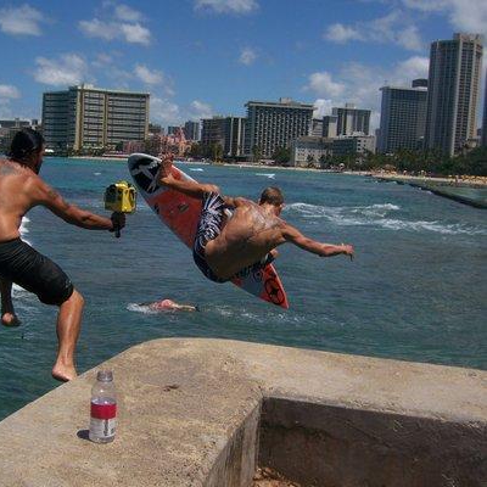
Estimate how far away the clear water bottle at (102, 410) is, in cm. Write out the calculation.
Opposite edges: (105, 369), (101, 443)
Actual span ~ 35.8 cm
Apparent span = sqrt((105 - 101)**2 + (443 - 369)**2) = 74 px
Focal length ~ 750 px
Depth = focal length * actual span / apparent span = 750 * 35.8 / 74 = 362.8 cm
